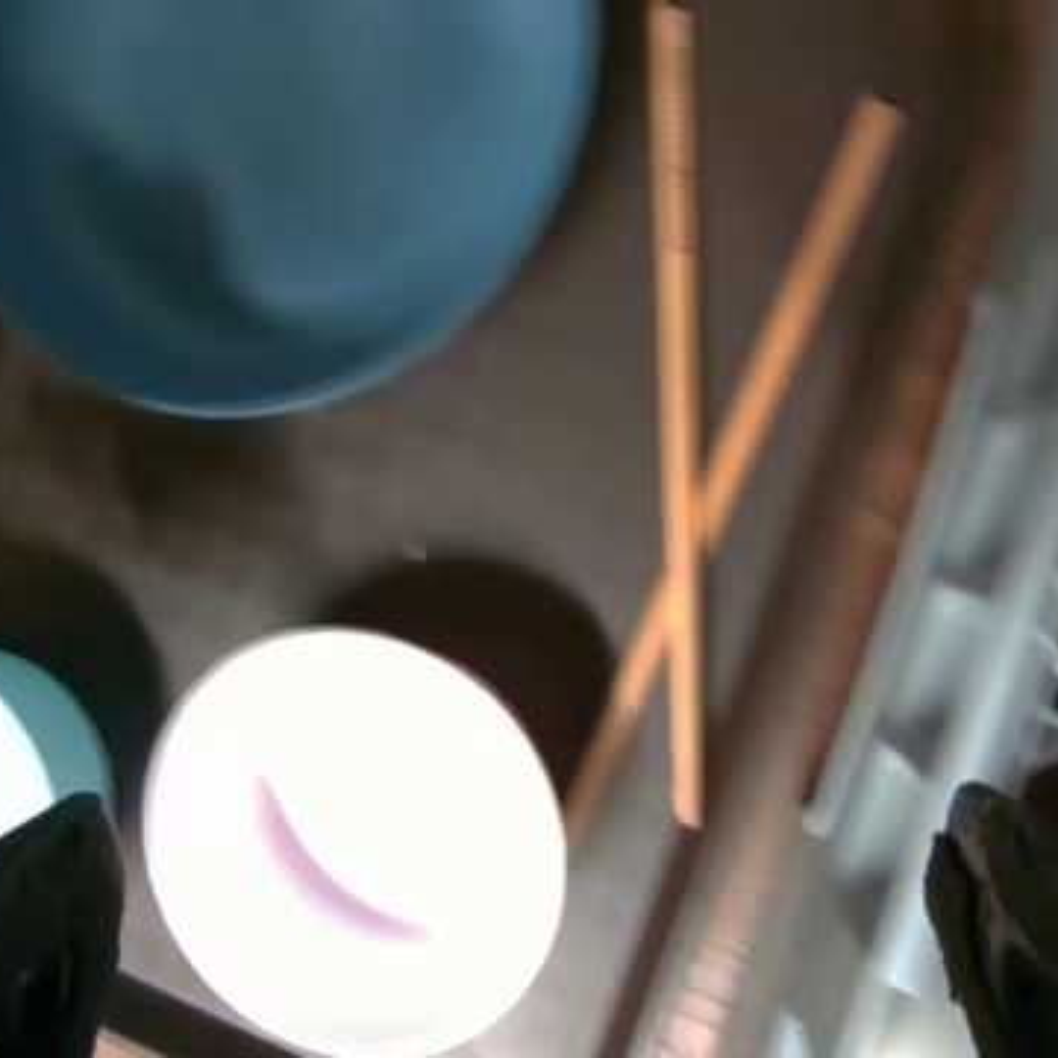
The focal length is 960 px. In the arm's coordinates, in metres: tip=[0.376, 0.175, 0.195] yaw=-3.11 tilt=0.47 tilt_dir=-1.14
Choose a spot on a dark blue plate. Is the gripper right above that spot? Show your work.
Dark blue plate: at (257, 174)
Where the gripper would land: (639, 644)
Error right in the image ≈ -0.125 m
Error up in the image ≈ 0.150 m
Image right, in the arm's axes = (cos(yaw), sin(yaw)) = (cos(-3.11), sin(-3.11)) = (-1.000, -0.032)
Image up, in the arm's axes = (-sin(yaw), cos(yaw)) = (0.032, -1.000)
Move = error right × image right + error up × image up = -0.125 × (-1.000, -0.032) + 0.150 × (0.032, -1.000) = (0.130, -0.146) m
New position = tip + move = (0.376, 0.175) + (0.130, -0.146) = (0.506, 0.029) m
Distance to move = √(0.130² + (-0.146)²) = 0.195 m
Lined up (within 0.02 m)? 0.195 ≥ 0.02, so no
